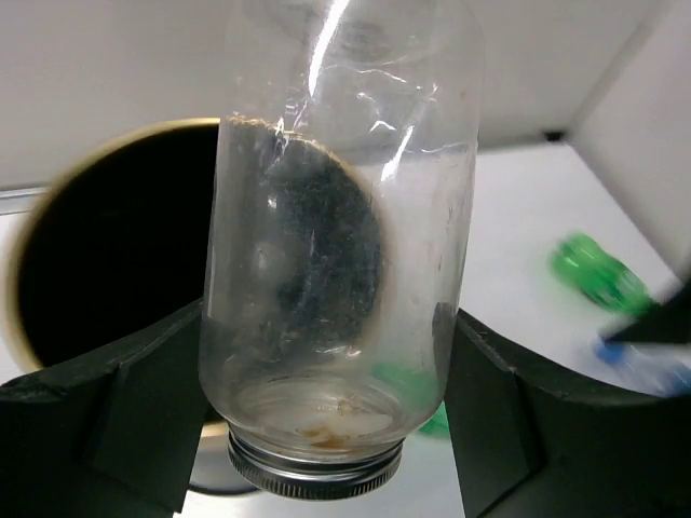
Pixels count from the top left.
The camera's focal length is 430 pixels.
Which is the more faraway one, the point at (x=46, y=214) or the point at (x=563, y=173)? point at (x=563, y=173)
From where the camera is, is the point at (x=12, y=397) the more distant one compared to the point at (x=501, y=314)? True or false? false
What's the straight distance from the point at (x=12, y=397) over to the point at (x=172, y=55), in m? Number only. 0.523
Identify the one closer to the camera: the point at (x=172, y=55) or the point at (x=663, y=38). point at (x=172, y=55)
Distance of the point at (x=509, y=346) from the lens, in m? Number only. 0.100
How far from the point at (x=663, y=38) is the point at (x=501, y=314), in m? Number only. 0.498
